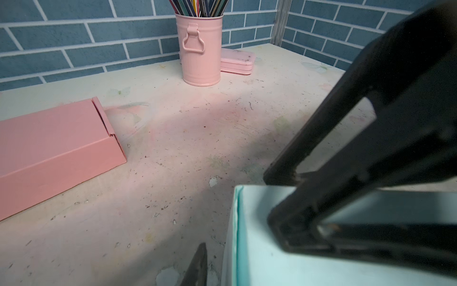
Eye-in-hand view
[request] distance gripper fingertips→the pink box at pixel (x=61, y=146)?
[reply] 0.198m.
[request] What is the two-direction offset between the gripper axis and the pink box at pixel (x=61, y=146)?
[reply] Left: 0.171m and up: 0.020m.
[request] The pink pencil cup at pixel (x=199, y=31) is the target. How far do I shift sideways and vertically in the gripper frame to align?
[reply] Left: 0.039m and up: 0.147m.
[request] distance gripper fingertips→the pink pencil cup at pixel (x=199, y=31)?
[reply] 0.337m.
